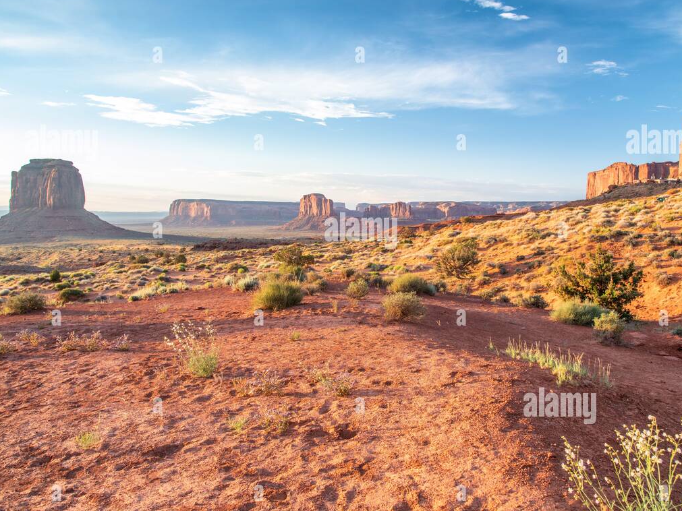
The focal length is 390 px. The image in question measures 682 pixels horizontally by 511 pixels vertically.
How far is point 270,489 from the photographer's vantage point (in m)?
3.61

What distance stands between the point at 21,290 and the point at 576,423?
29.2m

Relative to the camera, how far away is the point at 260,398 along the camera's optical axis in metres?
5.78

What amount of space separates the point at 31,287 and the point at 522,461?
31.5 metres

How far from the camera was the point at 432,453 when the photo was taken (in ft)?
13.3

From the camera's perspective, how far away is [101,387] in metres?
6.51

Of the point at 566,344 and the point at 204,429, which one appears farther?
the point at 566,344

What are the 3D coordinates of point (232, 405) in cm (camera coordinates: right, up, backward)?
(-155, -217, -564)

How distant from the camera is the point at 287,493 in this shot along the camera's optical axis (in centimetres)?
355

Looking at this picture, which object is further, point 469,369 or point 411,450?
point 469,369

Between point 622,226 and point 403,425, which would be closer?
point 403,425

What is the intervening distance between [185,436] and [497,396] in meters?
4.09

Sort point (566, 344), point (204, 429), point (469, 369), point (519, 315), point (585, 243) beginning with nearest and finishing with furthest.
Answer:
point (204, 429) → point (469, 369) → point (566, 344) → point (519, 315) → point (585, 243)

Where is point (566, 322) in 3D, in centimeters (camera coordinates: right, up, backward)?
(731, -217, -1211)

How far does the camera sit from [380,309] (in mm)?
11511

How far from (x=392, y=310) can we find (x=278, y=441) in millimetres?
5923

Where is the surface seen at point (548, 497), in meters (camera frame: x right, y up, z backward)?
(1.80, -2.10, -3.23)

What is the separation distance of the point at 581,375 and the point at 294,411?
178 inches

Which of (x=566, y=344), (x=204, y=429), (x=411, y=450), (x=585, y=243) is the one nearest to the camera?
(x=411, y=450)

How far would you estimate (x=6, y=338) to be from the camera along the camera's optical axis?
31.9 ft

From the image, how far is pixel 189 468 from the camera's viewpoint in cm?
408

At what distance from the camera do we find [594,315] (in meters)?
11.9

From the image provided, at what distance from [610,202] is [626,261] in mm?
25227
